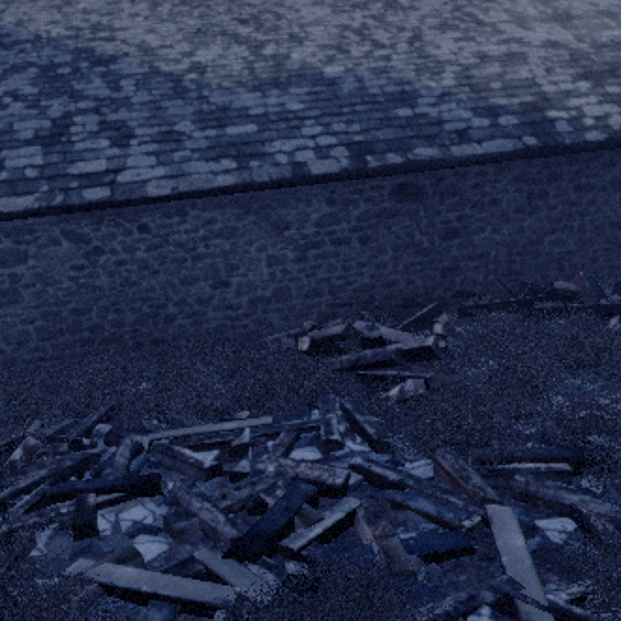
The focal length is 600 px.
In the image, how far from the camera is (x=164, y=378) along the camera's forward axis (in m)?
8.23

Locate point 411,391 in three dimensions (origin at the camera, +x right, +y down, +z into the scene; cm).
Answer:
(102, 84, 646)

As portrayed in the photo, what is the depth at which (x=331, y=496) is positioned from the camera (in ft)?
17.9

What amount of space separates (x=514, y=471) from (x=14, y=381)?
7079 mm

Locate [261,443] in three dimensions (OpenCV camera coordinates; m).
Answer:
(-0.55, 1.43, 6.44)

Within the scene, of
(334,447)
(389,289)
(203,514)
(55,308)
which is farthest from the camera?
(389,289)

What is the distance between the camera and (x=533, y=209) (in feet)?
36.5

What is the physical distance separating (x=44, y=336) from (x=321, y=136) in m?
5.75

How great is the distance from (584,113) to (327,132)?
4.70 m

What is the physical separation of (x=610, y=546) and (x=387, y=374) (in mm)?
3269

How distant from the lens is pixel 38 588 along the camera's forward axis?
4096mm

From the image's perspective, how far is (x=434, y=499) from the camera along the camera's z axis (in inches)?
200

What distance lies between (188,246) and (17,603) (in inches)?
258

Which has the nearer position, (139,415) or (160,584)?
(160,584)

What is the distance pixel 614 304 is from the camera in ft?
30.1

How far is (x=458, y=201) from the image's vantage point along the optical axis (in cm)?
1073

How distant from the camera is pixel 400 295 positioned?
35.4ft

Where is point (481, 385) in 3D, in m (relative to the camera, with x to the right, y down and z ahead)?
(1.97, 0.89, 7.39)

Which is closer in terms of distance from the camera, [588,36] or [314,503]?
[314,503]

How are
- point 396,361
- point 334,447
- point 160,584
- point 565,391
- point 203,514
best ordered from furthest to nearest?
1. point 396,361
2. point 565,391
3. point 334,447
4. point 203,514
5. point 160,584

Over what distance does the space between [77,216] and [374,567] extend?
7.28 metres

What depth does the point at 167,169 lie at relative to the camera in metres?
9.53
